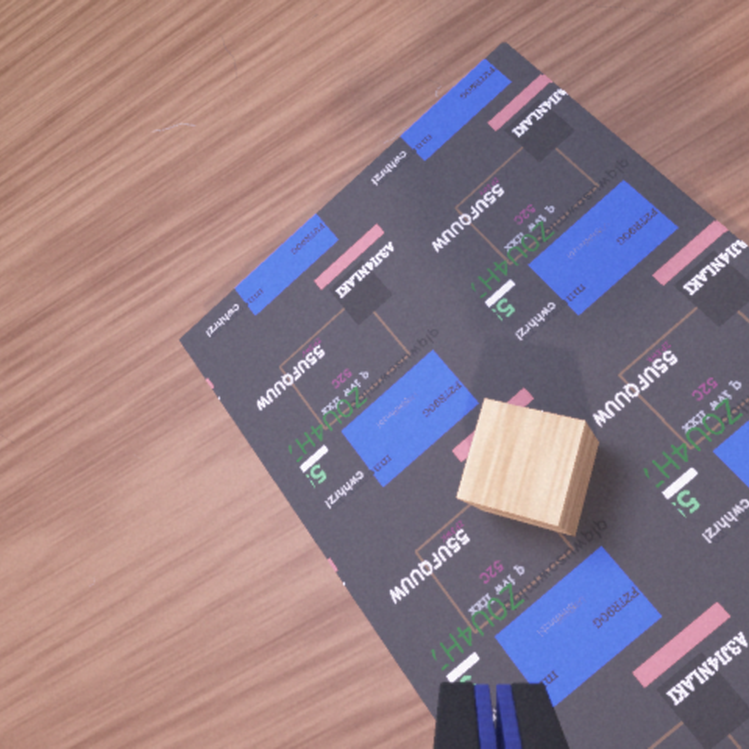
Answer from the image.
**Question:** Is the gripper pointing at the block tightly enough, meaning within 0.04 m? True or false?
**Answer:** true

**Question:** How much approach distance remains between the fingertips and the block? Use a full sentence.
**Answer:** The approach depth from the fingertips to the block is about 0.09 m.

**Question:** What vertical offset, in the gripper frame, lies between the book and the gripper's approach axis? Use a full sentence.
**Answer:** In the gripper frame, the book's up/down displacement from the approach line is 0.02 m up.

